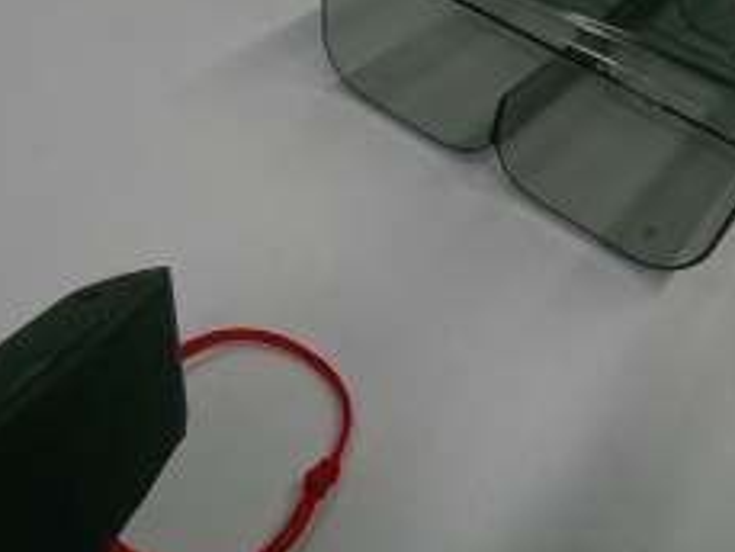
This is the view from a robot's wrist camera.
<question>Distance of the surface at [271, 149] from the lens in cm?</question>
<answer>From the lens, the surface at [271, 149] is about 19.2 cm away.</answer>
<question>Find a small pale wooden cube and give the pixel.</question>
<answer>The camera can't see the small pale wooden cube from here.</answer>
